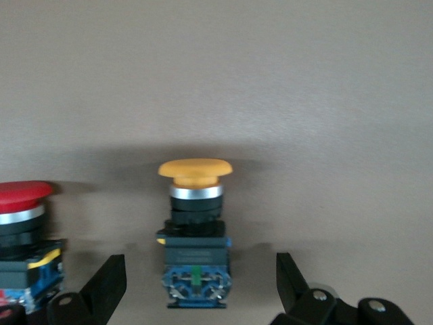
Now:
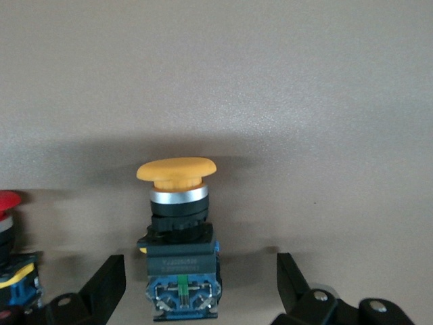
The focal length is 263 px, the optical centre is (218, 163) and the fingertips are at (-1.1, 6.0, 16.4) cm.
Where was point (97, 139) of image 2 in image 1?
[122, 138]
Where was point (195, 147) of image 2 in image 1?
[212, 150]
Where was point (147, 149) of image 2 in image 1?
[168, 150]
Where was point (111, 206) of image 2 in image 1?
[133, 200]
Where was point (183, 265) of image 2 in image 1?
[197, 257]
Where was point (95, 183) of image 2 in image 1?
[118, 179]
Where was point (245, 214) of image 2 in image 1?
[256, 214]
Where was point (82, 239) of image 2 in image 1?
[103, 229]
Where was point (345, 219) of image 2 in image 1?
[350, 224]
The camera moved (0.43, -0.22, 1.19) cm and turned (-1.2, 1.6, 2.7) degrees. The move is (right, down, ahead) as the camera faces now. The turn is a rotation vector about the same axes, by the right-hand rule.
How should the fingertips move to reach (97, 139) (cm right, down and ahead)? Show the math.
Match in image 1: (122, 138)
Lens distortion: small, but the parallax is too slight for a reliable depth
Depth ≈ 14.7 cm
Right of the camera = (x - centre x) · depth / focal length = (97 - 218) · 14.7 / 263 = -6.8 cm
Down from the camera = (y - centre y) · depth / focal length = (139 - 163) · 14.7 / 263 = -1.3 cm
Offset = (right, down, depth) - fingertips = (-6.8, -1.3, 14.7) - (-1.1, 6.0, 16.4) = (-5.7, -7.3, -1.7) cm
Between the fingers? no
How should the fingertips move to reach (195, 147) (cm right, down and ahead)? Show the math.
Match in image 1: (212, 150)
Lens distortion: small
With the camera's turn undone = (212, 150) rotated by (1.2, -1.6, -2.7) degrees = (204, 145)
Parallax in x = 204 - 195 = 9 px, too small to triangulate
Depth ≈ 14.9 cm
Right of the camera = (x - centre x) · depth / focal length = (195 - 218) · 14.9 / 263 = -1.3 cm
Down from the camera = (y - centre y) · depth / focal length = (147 - 163) · 14.9 / 263 = -0.9 cm
Offset = (right, down, depth) - fingertips = (-1.3, -0.9, 14.9) - (-1.1, 6.0, 16.4) = (-0.2, -6.9, -1.5) cm
Between the fingers? no
